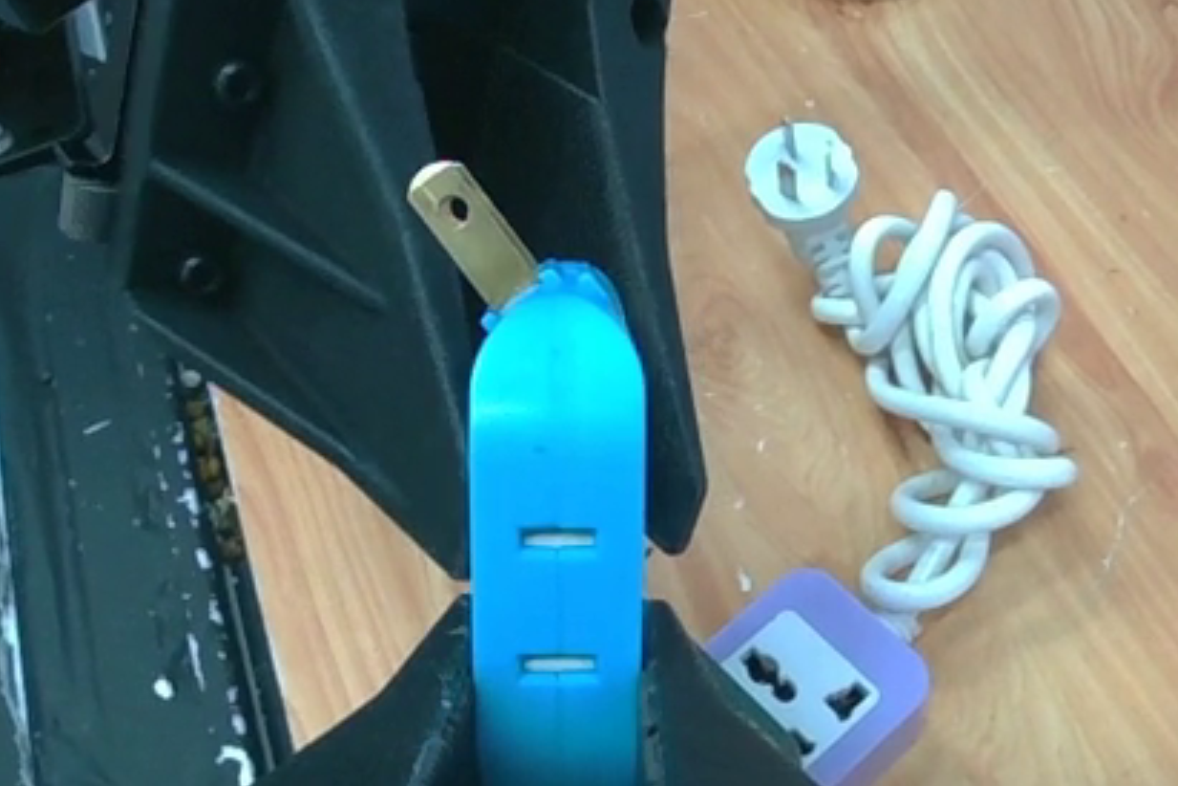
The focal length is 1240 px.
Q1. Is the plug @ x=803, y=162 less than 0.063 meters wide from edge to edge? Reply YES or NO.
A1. YES.

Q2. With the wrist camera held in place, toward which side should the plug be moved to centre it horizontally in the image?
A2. left

